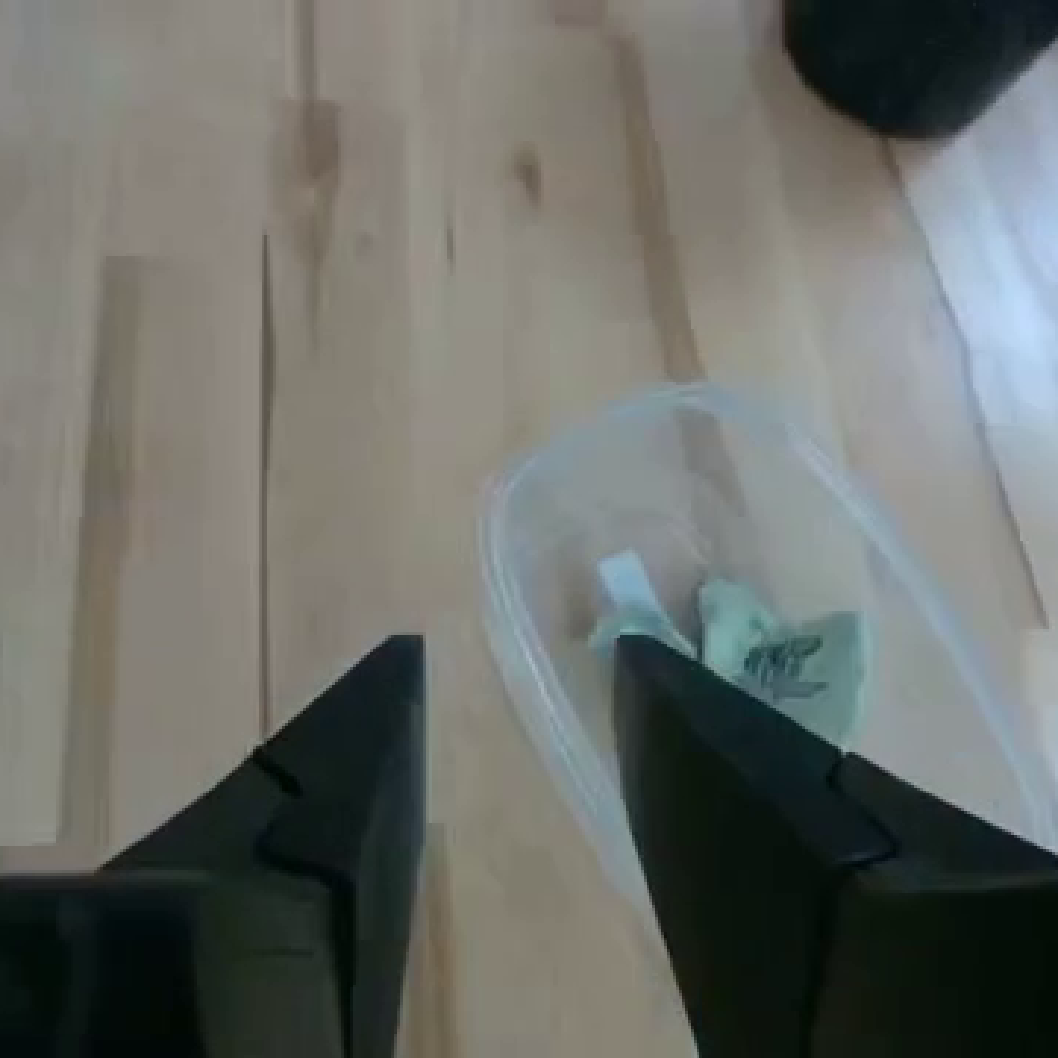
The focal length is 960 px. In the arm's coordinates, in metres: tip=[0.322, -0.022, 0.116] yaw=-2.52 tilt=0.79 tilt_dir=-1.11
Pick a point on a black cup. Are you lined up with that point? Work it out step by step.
Black cup: at (909, 63)
Going straight down, the gripper lands at: (406, 819)
Offset right in the picture ≈ 0.163 m
Offset up in the picture ≈ 0.248 m
Picture right, in the arm's axes = (cos(yaw), sin(yaw)) = (cos(-2.52), sin(-2.52)) = (-0.813, -0.582)
Picture up, in the arm's axes = (-sin(yaw), cos(yaw)) = (0.582, -0.813)
Move = offset right * picture right + offset up * picture up = 0.163 * (-0.813, -0.582) + 0.248 * (0.582, -0.813) = (0.012, -0.296) m
Target = tip + move = (0.322, -0.022) + (0.012, -0.296) = (0.334, -0.318) m
Length of the move = sqrt(0.012^2 + (-0.296)^2) = 0.296 m
Lined up (within 0.02 m)? 0.296 >= 0.02, so no
